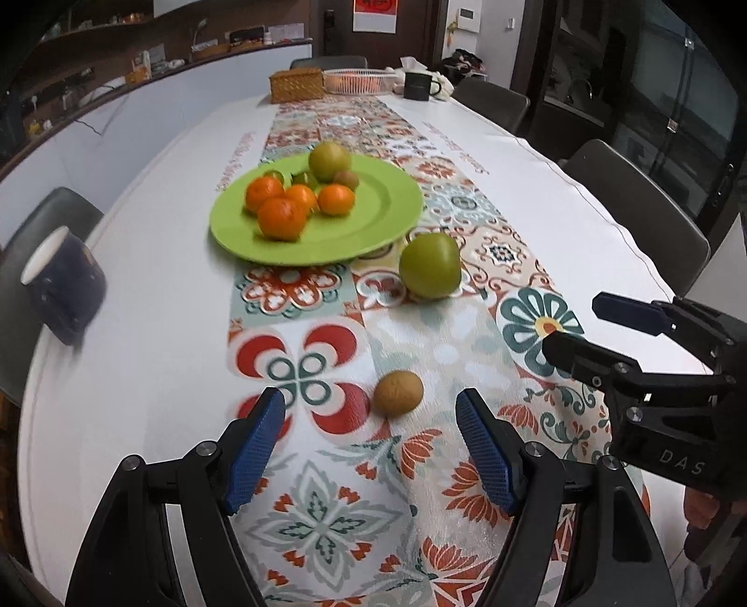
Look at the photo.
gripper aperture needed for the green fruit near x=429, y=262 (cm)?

4.2

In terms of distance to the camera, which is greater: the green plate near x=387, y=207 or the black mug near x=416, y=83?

black mug

